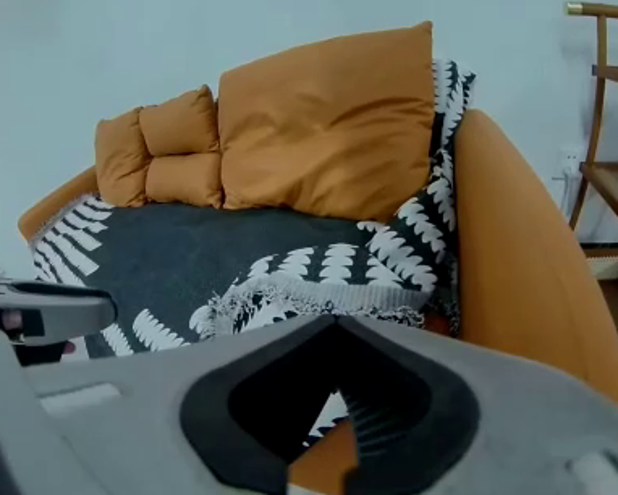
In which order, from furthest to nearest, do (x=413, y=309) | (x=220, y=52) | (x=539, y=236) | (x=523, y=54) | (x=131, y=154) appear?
1. (x=131, y=154)
2. (x=220, y=52)
3. (x=523, y=54)
4. (x=413, y=309)
5. (x=539, y=236)

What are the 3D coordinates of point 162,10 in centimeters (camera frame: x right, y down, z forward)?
(-50.3, -70.9, 50.0)

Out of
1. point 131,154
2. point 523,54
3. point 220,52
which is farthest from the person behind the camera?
point 131,154

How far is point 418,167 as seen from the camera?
361 mm

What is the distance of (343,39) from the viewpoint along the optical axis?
0.344 metres

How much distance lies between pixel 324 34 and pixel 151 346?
712 millimetres

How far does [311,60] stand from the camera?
371mm

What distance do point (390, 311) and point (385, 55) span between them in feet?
1.314

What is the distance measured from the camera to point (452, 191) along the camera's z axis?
0.343m

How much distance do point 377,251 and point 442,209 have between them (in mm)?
127

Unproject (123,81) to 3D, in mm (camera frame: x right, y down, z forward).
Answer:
(-813, -643, 766)

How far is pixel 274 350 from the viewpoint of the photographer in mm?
78

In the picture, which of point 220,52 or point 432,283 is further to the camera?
point 220,52

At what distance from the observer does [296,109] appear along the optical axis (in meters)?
0.417

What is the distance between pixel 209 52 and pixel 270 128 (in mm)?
396

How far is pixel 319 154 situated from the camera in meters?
0.427

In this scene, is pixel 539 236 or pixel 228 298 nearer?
pixel 539 236

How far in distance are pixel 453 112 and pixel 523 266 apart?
0.385 m

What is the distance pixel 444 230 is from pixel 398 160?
0.134m

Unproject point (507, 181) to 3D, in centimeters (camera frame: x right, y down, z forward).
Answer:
(22.1, -6.5, 21.4)

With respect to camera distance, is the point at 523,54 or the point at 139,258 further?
the point at 139,258

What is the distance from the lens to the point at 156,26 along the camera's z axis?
54.9cm

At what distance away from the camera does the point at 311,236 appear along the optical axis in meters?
0.452
